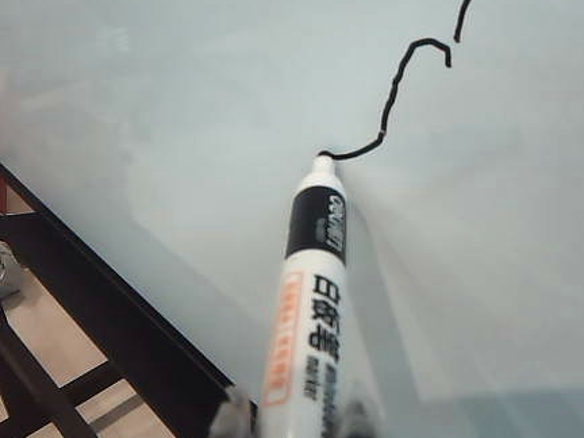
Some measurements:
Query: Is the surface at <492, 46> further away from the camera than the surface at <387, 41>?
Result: No
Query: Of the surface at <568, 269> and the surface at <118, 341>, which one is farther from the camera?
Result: Looking at the surface at <118, 341> and the surface at <568, 269>, the one further back is the surface at <118, 341>.
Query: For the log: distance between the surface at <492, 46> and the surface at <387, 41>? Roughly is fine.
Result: In the real scene, the surface at <492, 46> and the surface at <387, 41> are separated by 0.03 m, point to point.
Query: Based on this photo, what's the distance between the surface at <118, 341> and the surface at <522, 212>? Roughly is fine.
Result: From the surface at <118, 341> to the surface at <522, 212> it is 0.31 m.
